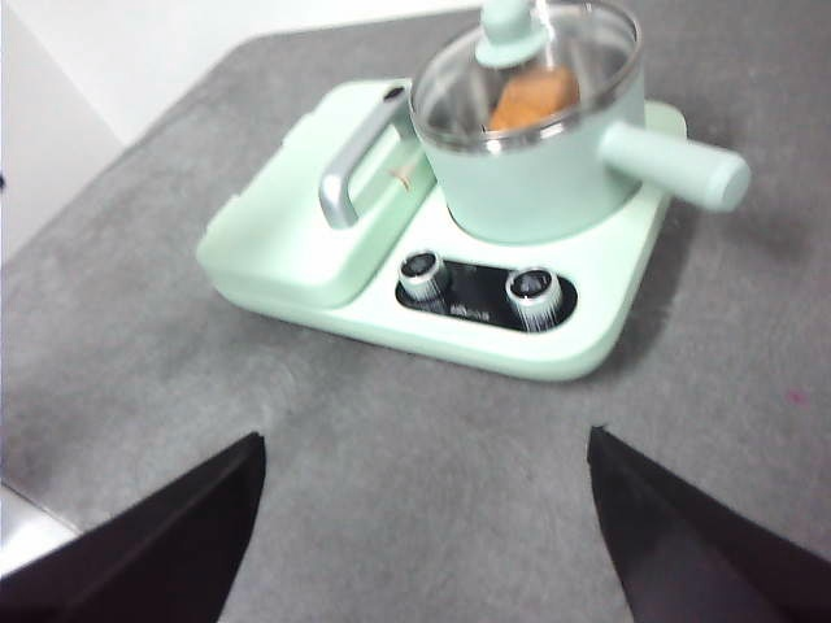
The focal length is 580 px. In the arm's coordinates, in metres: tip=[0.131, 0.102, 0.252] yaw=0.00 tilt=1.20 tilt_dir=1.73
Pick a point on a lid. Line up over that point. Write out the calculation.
Lid: at (539, 65)
Going straight down, the gripper lands: below the image
Gap right in the image ≈ 0.051 m
Gap up in the image ≈ 0.325 m
Image right, in the arm's axes = (cos(yaw), sin(yaw)) = (cos(0.00), sin(0.00)) = (1.000, 0.000)
Image up, in the arm's axes = (-sin(yaw), cos(yaw)) = (0.000, 1.000)
Move = gap right × image right + gap up × image up = 0.051 × (1.000, 0.000) + 0.325 × (0.000, 1.000) = (0.051, 0.325) m
New position = tip + move = (0.131, 0.102) + (0.051, 0.325) = (0.182, 0.427) m
Length of the move = √(0.051² + 0.325²) = 0.329 m
Already lined up (within 0.02 m)? 0.329 ≥ 0.02, so no
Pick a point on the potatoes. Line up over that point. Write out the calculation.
Potatoes: at (536, 97)
Going straight down, the gripper lands: below the image
Gap right in the image ≈ 0.043 m
Gap up in the image ≈ 0.296 m
Image right, in the arm's axes = (cos(yaw), sin(yaw)) = (cos(0.00), sin(0.00)) = (1.000, 0.000)
Image up, in the arm's axes = (-sin(yaw), cos(yaw)) = (0.000, 1.000)
Move = gap right × image right + gap up × image up = 0.043 × (1.000, 0.000) + 0.296 × (0.000, 1.000) = (0.043, 0.296) m
New position = tip + move = (0.131, 0.102) + (0.043, 0.296) = (0.174, 0.398) m
Length of the move = √(0.043² + 0.296²) = 0.299 m
Already lined up (within 0.02 m)? 0.299 ≥ 0.02, so no
